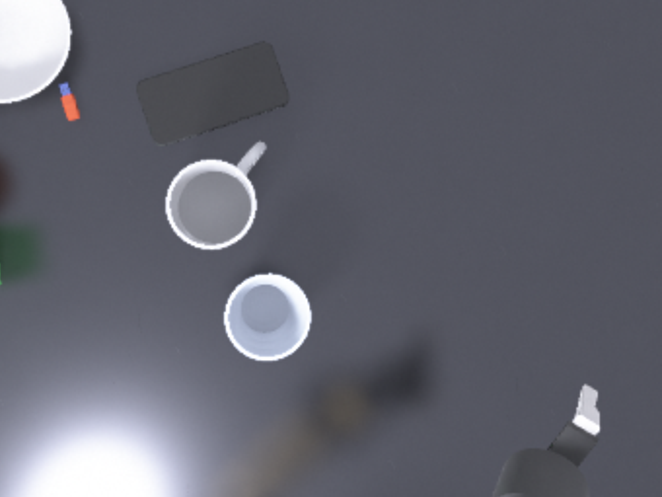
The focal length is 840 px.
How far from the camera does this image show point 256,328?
0.846 meters

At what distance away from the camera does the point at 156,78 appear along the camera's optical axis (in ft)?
2.703

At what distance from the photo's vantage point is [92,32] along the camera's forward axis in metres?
0.824

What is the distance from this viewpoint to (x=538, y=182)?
878 millimetres

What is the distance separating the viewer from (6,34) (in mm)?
811

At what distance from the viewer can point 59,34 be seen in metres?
0.805

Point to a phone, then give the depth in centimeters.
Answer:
(213,94), 83.0 centimeters

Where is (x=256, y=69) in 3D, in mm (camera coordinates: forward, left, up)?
(834, 76, 181)

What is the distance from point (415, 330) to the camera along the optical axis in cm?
86.7

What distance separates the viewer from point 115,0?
82.5cm

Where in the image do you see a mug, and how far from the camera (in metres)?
(213, 201), 0.837 metres
